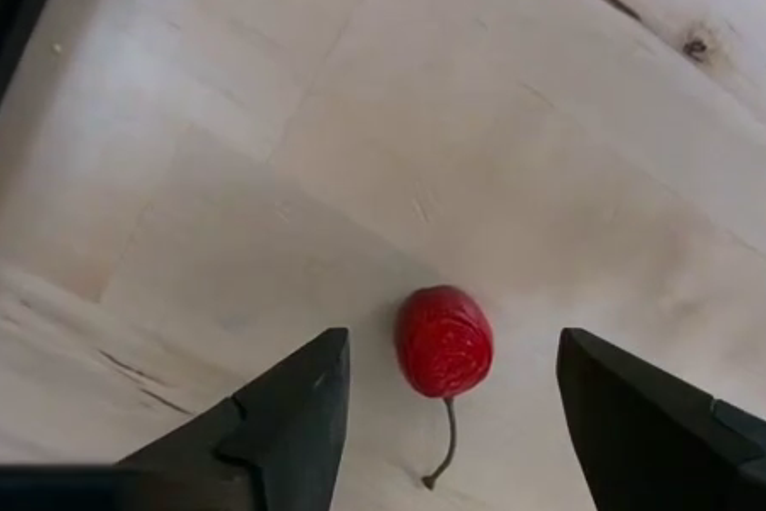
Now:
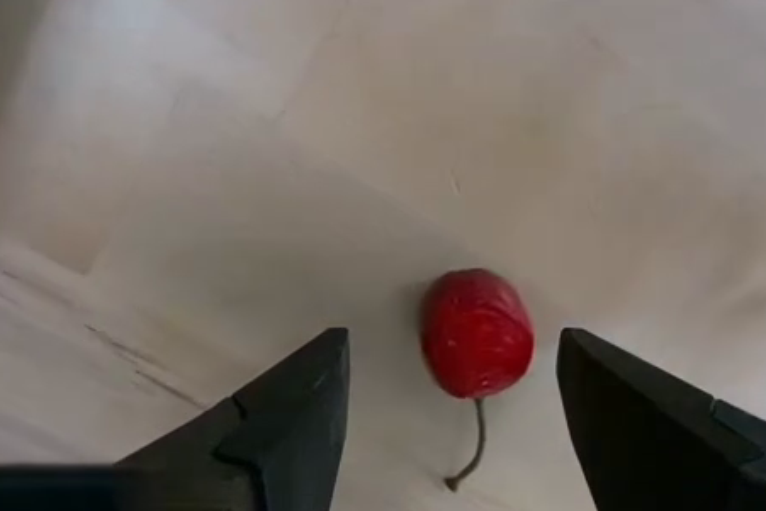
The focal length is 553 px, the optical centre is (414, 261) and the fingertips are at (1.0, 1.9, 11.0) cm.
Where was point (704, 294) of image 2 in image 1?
[636, 302]
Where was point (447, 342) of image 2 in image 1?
[420, 348]
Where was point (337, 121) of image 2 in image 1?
[319, 160]
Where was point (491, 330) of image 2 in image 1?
[457, 337]
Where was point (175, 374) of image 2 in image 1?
[175, 390]
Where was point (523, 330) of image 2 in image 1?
[484, 336]
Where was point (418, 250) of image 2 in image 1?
[391, 271]
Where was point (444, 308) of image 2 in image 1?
[416, 319]
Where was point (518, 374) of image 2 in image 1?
[481, 375]
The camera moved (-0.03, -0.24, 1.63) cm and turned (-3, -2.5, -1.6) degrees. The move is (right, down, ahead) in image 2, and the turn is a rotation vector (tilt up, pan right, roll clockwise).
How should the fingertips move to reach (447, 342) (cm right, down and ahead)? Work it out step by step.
Match in image 1: (420, 348)
Lens distortion: small
Without the rotation = (420, 348) rotated by (3, 2.5, 1.6) degrees = (442, 319)
Disparity in y = 319 − 342 = -23 px
Pixels from centre = 319 − 261 = 58 px
Depth = (focal length × move down − pixels from centre × move ahead) / disparity = (553 × (-0.24) − 58 × 1.63) / (-23) = (-132.72 − 94.54) / (-23) = -227.26 / (-23) = 9.9 cm
Right of the camera = (x − centre x) × depth / focal length = (447 − 414) × 9.9 / 553 = 0.6 cm
Down from the camera = (y − centre y) × depth / focal length = (342 − 261) × 9.9 / 553 = 1.5 cm
Offset = (right, down, depth) − fingertips = (0.6, 1.5, 9.9) − (1.0, 1.9, 11.0) = (-0.4, -0.4, -1.1) cm
Would closing now pinch that exact spot? yes
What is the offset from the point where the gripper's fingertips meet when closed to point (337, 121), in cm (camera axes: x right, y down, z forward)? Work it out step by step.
Match in image 1: (319, 160)
Lens distortion: small
Without the rotation = (319, 160) rotated by (3, 2.5, 1.6) degrees = (346, 128)
Disparity in x = 346 − 337 = 9 px, too small to triangulate
Depth ≈ 10.2 cm
Right of the camera = (x − centre x) × depth / focal length = (337 − 414) × 10.2 / 553 = -1.4 cm
Down from the camera = (y − centre y) × depth / focal length = (121 − 261) × 10.2 / 553 = -2.6 cm
Offset = (right, down, depth) − fingertips = (-1.4, -2.6, 10.2) − (1.0, 1.9, 11.0) = (-2.4, -4.5, -0.8) cm
Would closing now pinch that exact spot? no
